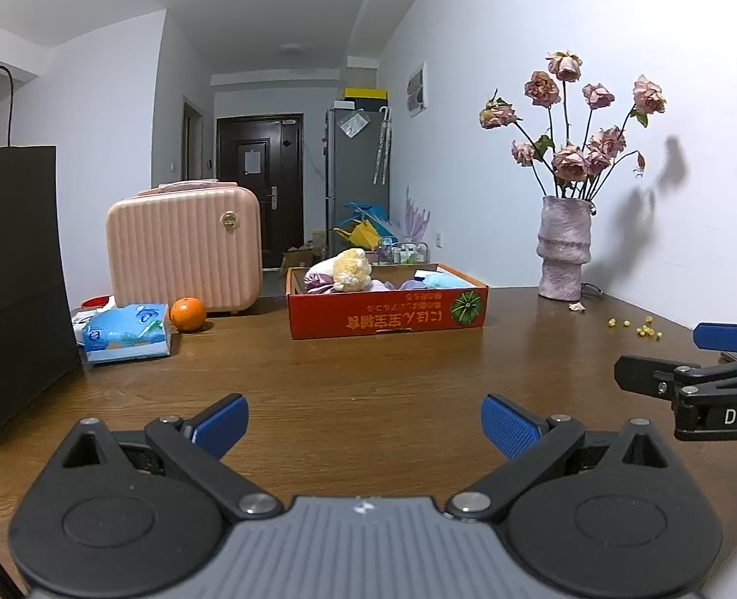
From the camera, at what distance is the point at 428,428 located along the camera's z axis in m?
0.338

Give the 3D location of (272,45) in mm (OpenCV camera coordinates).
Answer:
(-1038, -2776, 3196)

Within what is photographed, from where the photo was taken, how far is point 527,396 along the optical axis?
38.9cm

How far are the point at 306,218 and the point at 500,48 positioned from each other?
3.928m

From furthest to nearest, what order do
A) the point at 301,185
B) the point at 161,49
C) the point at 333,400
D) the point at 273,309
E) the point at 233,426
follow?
the point at 301,185 → the point at 161,49 → the point at 273,309 → the point at 333,400 → the point at 233,426

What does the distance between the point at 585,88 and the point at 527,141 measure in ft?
2.317

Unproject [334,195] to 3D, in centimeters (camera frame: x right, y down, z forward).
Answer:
(-29.8, -92.0, 315.6)

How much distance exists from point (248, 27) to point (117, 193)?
2.007 meters

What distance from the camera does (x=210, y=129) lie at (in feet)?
13.328

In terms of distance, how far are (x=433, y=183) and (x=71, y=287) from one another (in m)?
3.040

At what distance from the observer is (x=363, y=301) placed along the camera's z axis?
0.557 metres

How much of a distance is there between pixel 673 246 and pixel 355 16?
10.786ft

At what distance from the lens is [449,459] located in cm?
29.2

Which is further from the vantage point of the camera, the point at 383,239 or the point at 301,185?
the point at 301,185

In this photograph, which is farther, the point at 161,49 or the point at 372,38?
the point at 372,38

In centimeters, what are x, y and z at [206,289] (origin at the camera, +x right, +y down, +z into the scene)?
(-29.9, -1.9, 63.4)

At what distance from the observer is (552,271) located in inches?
30.95

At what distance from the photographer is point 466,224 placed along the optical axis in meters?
1.792

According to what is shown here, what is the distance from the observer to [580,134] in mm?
906

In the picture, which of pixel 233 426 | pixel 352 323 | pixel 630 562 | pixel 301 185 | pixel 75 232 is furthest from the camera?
pixel 301 185

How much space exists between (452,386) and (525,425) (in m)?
0.325

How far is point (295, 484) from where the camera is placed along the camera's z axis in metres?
0.261

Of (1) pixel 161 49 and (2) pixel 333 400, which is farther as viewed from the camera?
(1) pixel 161 49
